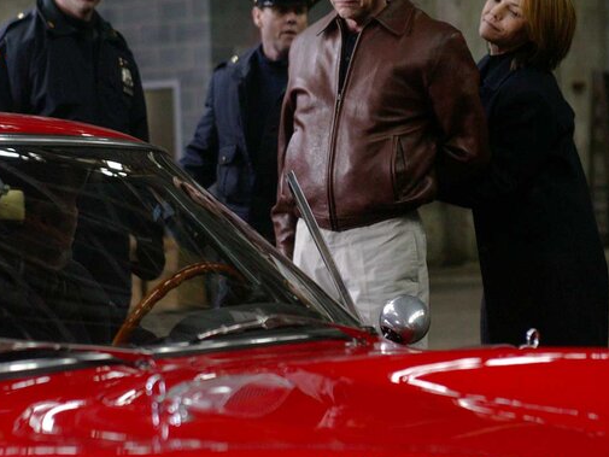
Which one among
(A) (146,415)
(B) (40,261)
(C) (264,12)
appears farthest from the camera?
(C) (264,12)

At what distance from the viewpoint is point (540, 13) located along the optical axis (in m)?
3.55

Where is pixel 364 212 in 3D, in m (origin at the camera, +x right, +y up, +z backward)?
(0.15, 0.04, -3.49)

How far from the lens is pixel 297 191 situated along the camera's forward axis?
2.59 m

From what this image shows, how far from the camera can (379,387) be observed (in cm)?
179

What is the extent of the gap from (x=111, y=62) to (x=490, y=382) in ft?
9.46

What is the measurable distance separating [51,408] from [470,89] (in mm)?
1962

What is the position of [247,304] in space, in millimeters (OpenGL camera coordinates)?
(-94, -126, -2319)

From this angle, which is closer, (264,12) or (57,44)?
(57,44)

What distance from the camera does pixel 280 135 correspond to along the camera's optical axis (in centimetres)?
387

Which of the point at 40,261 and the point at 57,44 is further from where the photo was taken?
the point at 57,44

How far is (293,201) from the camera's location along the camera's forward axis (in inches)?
143

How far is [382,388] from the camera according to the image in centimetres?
179

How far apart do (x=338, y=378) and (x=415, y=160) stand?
5.60ft

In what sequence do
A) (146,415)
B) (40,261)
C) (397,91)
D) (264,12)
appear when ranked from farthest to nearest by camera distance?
1. (264,12)
2. (397,91)
3. (40,261)
4. (146,415)

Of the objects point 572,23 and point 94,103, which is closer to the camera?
point 572,23

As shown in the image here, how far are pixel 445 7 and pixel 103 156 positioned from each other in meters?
13.2

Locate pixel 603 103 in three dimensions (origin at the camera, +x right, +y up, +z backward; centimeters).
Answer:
(380, 160, -1778)

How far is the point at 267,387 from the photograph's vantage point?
5.82 feet

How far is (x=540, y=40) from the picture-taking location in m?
3.56

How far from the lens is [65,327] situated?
2110 millimetres

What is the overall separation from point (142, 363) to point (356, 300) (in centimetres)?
164

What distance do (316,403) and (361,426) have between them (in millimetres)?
139
